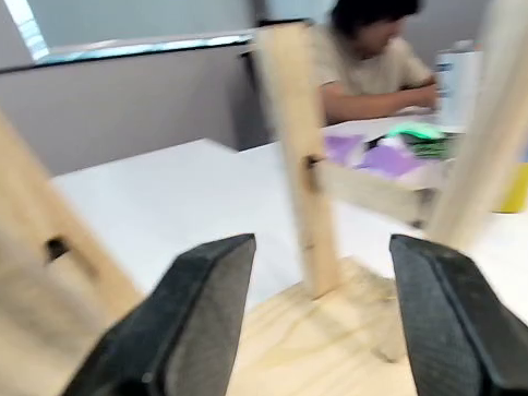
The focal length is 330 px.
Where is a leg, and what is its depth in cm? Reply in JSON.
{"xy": [297, 159], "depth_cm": 23.5}
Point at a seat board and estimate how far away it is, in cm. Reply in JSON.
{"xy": [309, 368], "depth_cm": 25.8}
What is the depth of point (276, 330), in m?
0.298
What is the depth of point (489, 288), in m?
0.064
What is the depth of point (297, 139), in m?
0.226
